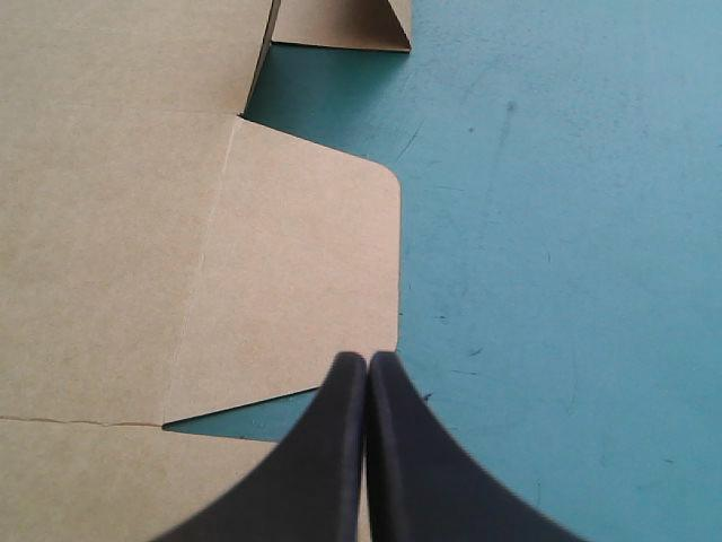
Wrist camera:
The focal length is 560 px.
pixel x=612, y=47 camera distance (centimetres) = 41.7
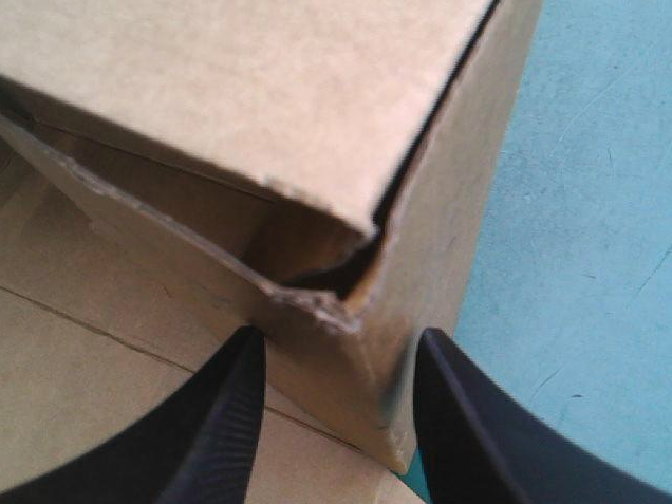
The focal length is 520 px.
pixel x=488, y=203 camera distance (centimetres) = 26.7
